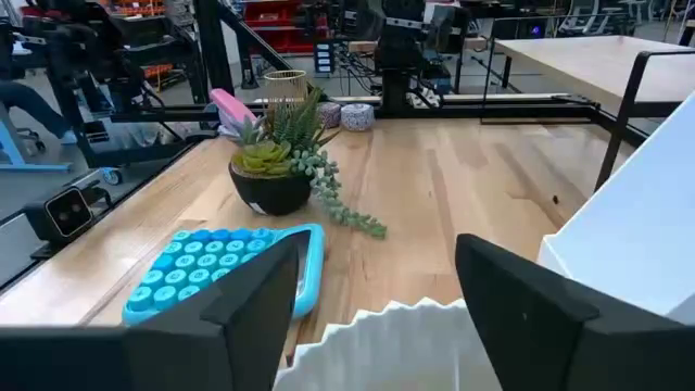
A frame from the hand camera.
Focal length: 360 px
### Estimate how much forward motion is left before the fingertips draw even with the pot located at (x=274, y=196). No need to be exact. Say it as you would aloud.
Twenty-seven centimetres

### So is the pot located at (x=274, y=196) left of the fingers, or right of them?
Left

